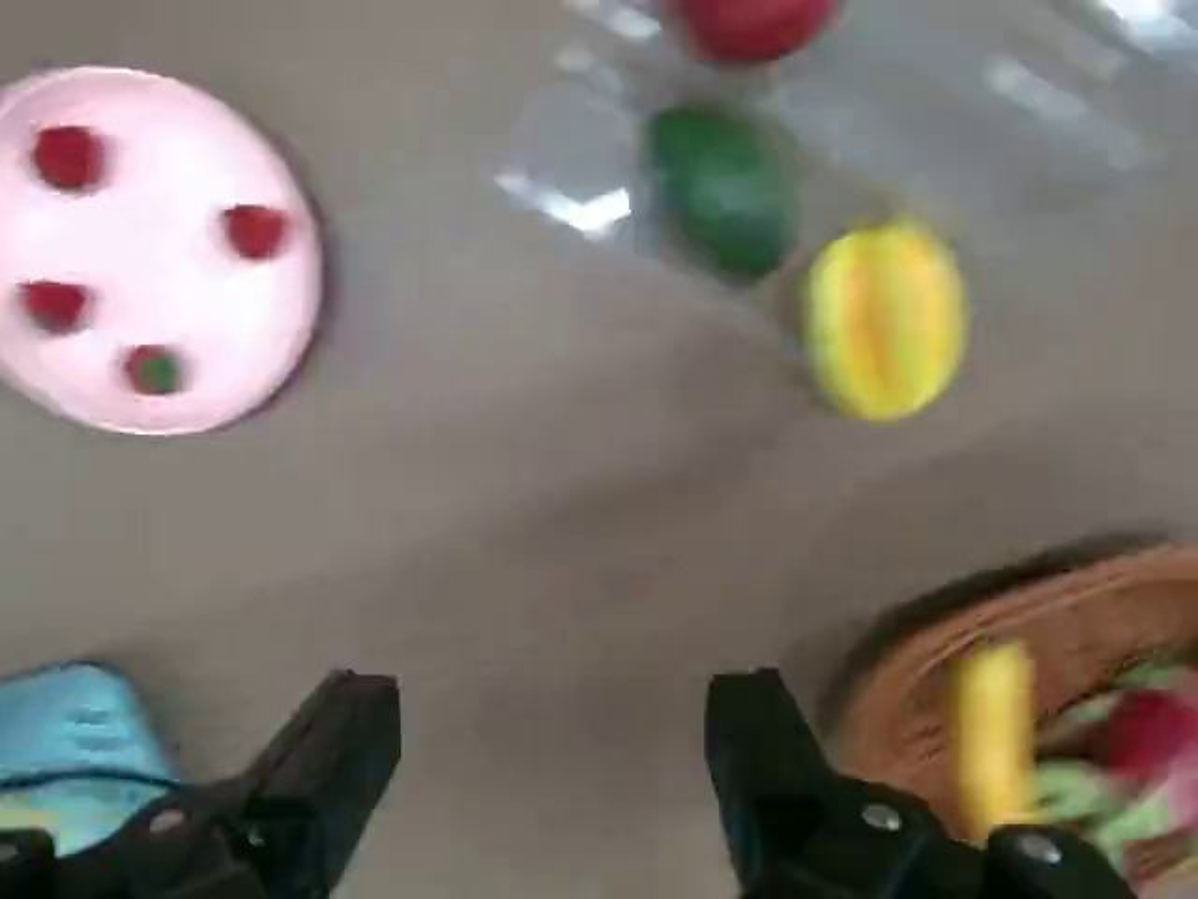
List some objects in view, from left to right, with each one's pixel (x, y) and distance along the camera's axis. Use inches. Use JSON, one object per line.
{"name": "red strawberry", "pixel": [57, 308], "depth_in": 16.0}
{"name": "red strawberry", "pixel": [66, 158], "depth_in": 15.3}
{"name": "blue plastic object", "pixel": [73, 716], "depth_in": 17.1}
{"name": "red strawberry", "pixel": [152, 369], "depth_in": 16.6}
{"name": "pink plate", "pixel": [161, 263], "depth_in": 16.4}
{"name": "red strawberry", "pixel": [255, 233], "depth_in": 15.8}
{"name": "clear plastic bag", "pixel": [573, 156], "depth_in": 16.6}
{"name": "green avocado", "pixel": [723, 184], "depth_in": 13.8}
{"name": "clear plastic bag", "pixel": [989, 120], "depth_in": 16.9}
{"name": "yellow banana", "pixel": [994, 684], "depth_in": 17.5}
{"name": "brown basket", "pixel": [1079, 628], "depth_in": 19.3}
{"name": "red dragon fruit", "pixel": [1135, 780], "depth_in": 17.8}

